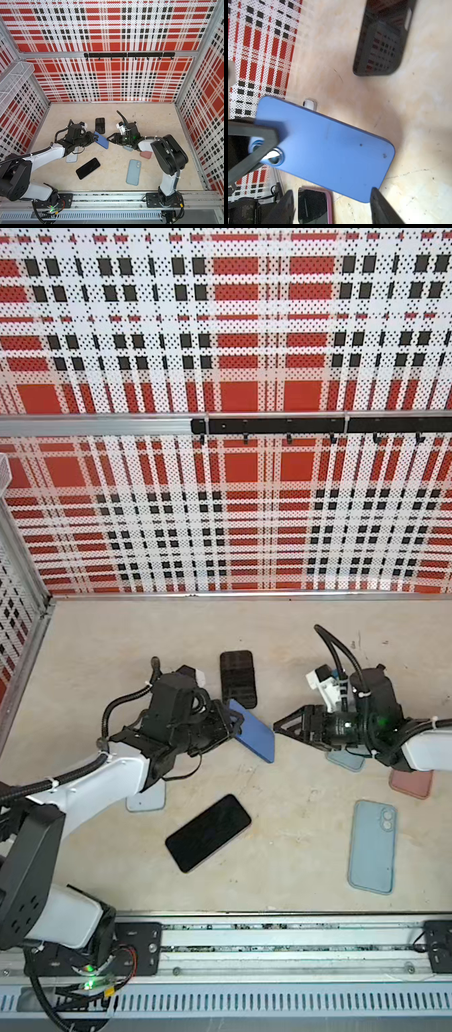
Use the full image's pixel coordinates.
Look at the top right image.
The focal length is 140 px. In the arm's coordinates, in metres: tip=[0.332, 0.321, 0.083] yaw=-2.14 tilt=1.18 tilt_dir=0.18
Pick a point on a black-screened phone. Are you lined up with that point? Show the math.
Black-screened phone: at (314, 212)
Going straight down, the gripper lands at: (400, 186)
Error right in the image ~ -0.171 m
Error up in the image ~ -0.062 m
Image right, in the arm's axes = (cos(yaw), sin(yaw)) = (cos(-2.14), sin(-2.14)) = (-0.539, -0.842)
Image up, in the arm's axes = (-sin(yaw), cos(yaw)) = (0.842, -0.539)
Move = error right * image right + error up * image up = -0.171 * (-0.539, -0.842) + (-0.062) * (0.842, -0.539) = (0.040, 0.177) m
Target = tip + move = (0.332, 0.321) + (0.040, 0.177) = (0.372, 0.498) m
Length of the move = sqrt(0.040**2 + 0.177**2) = 0.181 m
Lined up (within 0.02 m)? 0.181 >= 0.02, so no
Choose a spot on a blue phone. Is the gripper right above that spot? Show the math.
Blue phone: at (322, 153)
Going straight down, the gripper lands at: (400, 186)
Error right in the image ~ -0.034 m
Error up in the image ~ 0.031 m
Image right, in the arm's axes = (cos(yaw), sin(yaw)) = (cos(-2.14), sin(-2.14)) = (-0.539, -0.842)
Image up, in the arm's axes = (-sin(yaw), cos(yaw)) = (0.842, -0.539)
Move = error right * image right + error up * image up = -0.034 * (-0.539, -0.842) + 0.031 * (0.842, -0.539) = (0.044, 0.012) m
Target = tip + move = (0.332, 0.321) + (0.044, 0.012) = (0.376, 0.333) m
Length of the move = sqrt(0.044**2 + 0.012**2) = 0.046 m
Lined up (within 0.02 m)? 0.046 >= 0.02, so no
